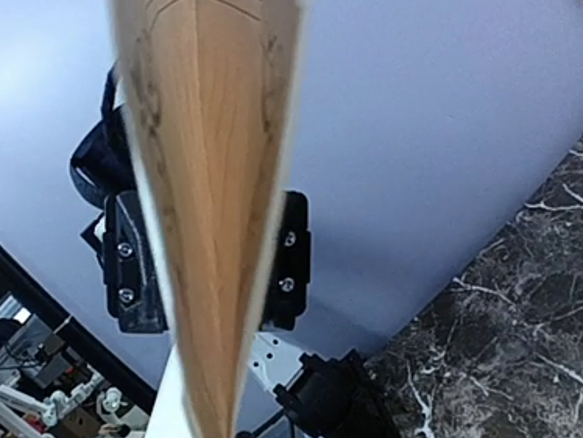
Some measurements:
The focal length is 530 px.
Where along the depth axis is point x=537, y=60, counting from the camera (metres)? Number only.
0.801
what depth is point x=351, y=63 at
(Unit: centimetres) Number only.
75.8
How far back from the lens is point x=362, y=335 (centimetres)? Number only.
83.8
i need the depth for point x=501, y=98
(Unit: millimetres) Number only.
802
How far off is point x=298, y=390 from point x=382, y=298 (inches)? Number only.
11.4
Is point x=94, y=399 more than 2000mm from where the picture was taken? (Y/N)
N
